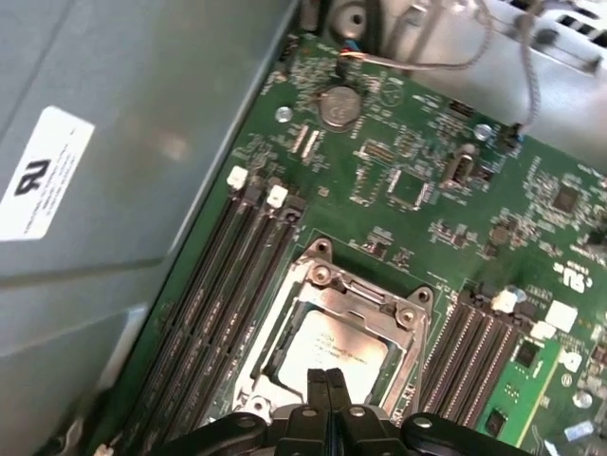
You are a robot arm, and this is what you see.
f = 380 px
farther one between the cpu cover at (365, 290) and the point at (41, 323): the cpu cover at (365, 290)
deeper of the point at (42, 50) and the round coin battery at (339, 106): the round coin battery at (339, 106)
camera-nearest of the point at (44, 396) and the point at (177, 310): the point at (44, 396)
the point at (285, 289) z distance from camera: 18.6 cm
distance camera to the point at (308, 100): 19.0 cm
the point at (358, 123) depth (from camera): 19.0 cm
